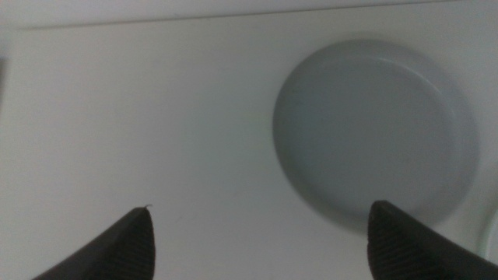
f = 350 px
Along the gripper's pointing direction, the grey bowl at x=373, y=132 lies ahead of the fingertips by 0.218 m.
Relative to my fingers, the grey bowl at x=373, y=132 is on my right.
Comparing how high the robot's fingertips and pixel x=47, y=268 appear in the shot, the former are higher.
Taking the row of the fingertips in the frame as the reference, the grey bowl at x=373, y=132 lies above it.
